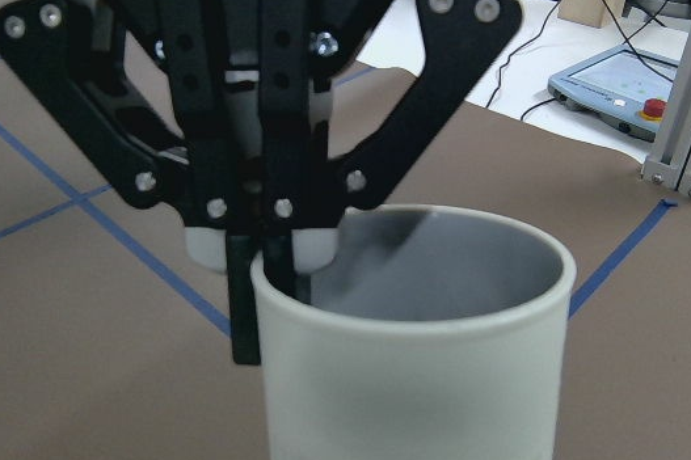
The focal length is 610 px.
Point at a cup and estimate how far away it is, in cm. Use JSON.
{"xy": [416, 397], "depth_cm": 14.6}
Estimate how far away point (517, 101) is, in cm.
92.6
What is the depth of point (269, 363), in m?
0.166
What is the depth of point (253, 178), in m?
0.165
